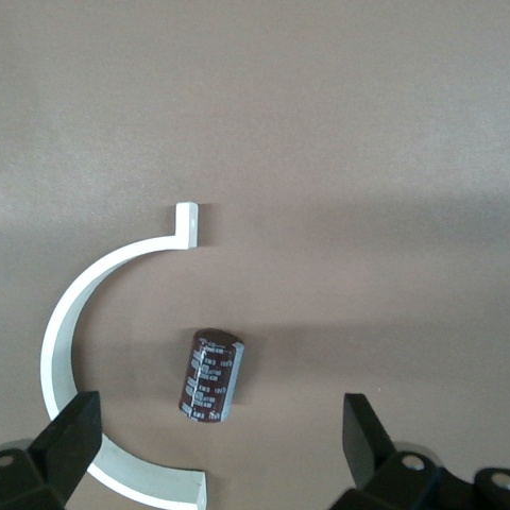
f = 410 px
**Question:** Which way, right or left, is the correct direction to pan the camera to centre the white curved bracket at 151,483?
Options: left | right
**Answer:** left

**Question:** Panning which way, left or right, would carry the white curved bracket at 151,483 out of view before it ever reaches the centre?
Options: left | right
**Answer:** right

